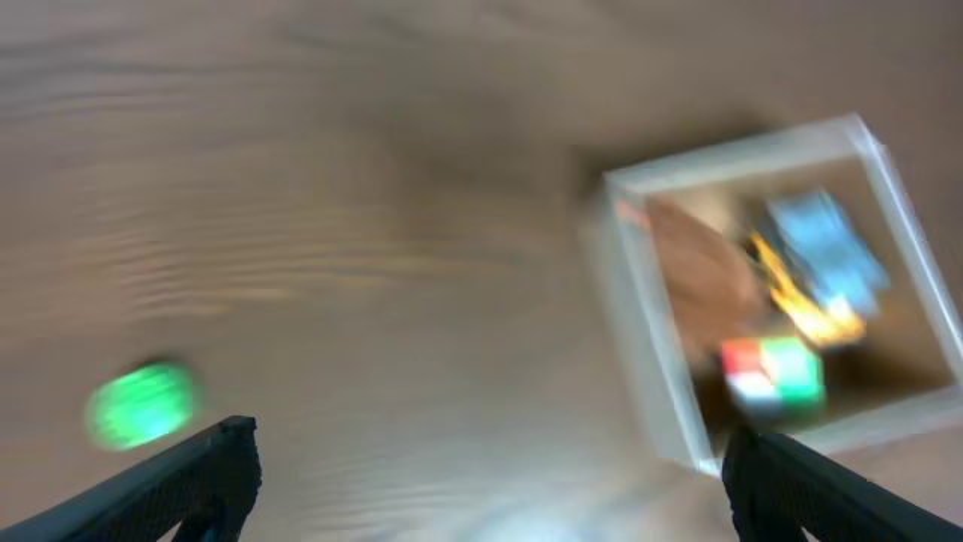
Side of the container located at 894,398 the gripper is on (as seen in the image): left
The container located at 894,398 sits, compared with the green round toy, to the right in the photo.
